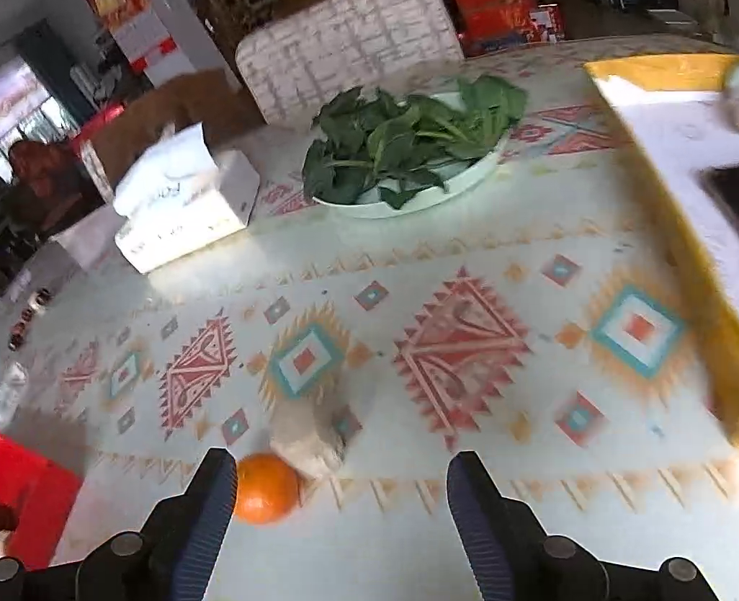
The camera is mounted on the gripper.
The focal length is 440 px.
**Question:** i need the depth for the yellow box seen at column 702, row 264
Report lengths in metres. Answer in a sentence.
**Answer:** It's roughly 0.141 meters from the lens.

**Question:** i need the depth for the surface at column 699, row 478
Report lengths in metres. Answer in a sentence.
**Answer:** It's roughly 0.127 meters from the lens.

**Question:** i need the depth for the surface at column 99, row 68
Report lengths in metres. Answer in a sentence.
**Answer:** It's roughly 2.290 meters from the lens.

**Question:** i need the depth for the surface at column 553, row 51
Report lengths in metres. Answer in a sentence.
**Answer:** It's roughly 0.435 meters from the lens.

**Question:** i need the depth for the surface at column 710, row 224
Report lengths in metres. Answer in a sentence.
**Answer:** It's roughly 0.197 meters from the lens.

